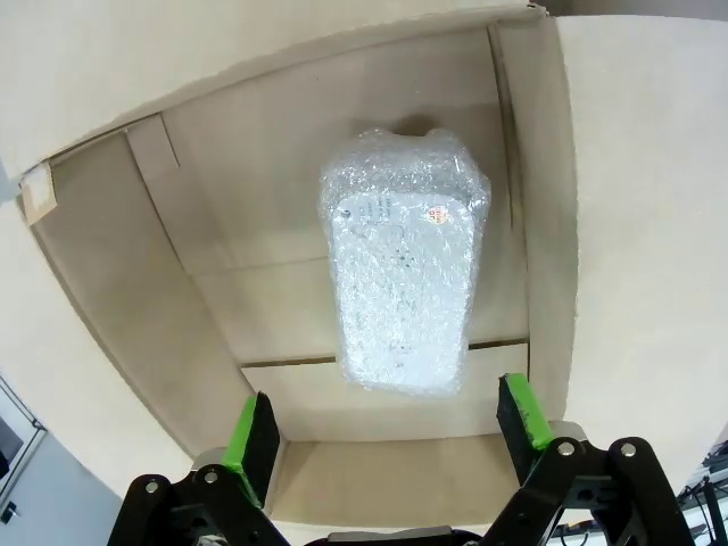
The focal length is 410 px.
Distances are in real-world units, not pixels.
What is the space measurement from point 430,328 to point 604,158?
143 mm

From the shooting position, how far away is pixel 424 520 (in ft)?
1.068

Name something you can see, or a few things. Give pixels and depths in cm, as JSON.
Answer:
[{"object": "cardboard box", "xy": [205, 171], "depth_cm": 25.0}]

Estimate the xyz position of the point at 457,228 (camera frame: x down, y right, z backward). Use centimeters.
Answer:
(-3.1, 4.3, -19.8)

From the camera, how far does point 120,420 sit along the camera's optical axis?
24.8 cm

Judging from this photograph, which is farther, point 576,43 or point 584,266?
point 584,266

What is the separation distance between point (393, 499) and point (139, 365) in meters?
0.251

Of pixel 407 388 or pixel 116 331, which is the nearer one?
pixel 116 331

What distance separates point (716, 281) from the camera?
5.12 inches

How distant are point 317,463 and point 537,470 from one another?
356 mm

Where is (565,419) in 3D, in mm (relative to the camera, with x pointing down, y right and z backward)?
(65, 100, -187)

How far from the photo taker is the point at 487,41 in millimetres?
185

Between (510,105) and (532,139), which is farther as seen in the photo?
(510,105)

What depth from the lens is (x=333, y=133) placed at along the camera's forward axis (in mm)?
228

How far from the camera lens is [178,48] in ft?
0.381

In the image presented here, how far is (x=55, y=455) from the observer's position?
227.6 centimetres

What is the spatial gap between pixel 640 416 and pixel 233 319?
29.8cm

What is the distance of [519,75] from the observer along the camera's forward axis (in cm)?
16.2
